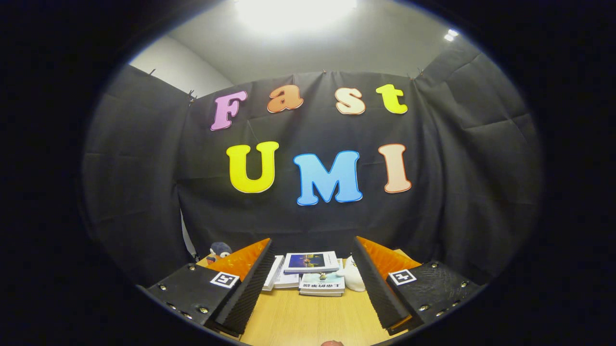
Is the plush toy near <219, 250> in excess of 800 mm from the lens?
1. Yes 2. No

2

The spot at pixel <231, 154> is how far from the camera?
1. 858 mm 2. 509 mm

1

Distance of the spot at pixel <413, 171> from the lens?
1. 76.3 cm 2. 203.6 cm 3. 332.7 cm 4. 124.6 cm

1

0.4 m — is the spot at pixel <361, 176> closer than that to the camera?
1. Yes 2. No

2

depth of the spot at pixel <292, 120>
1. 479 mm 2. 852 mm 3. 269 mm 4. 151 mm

2

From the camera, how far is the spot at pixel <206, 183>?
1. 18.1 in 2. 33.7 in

2

